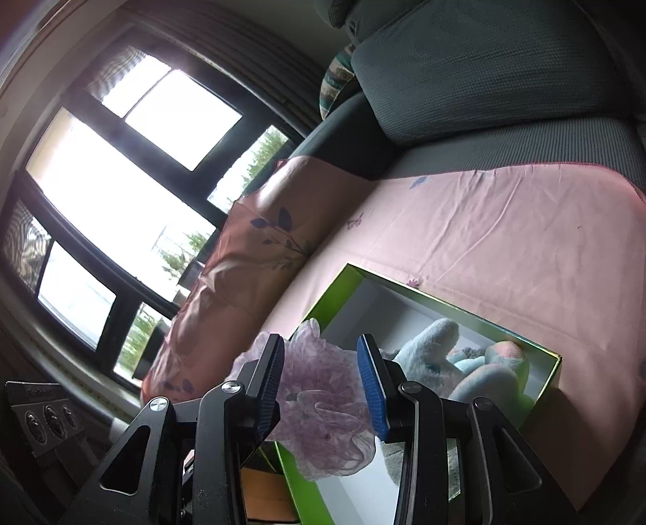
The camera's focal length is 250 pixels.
Query: Pick the farther one: the pale blue plush toy at pixel (440, 343) or point (322, 95).
Result: point (322, 95)
Query: In terms of depth, which comes first from the camera: point (275, 358) or point (140, 196)?
Result: point (275, 358)
Query: how far away is point (272, 283) from the pale blue plush toy at pixel (440, 343)
Result: 54.2 cm
Query: how far away is point (122, 261) from the camera in this shot
Result: 106.6 cm
Query: Compute the depth of point (272, 283) in camera coordinates.
Result: 63.7 cm
Query: which one closer to camera, point (498, 207) or point (275, 315)?
Result: point (498, 207)
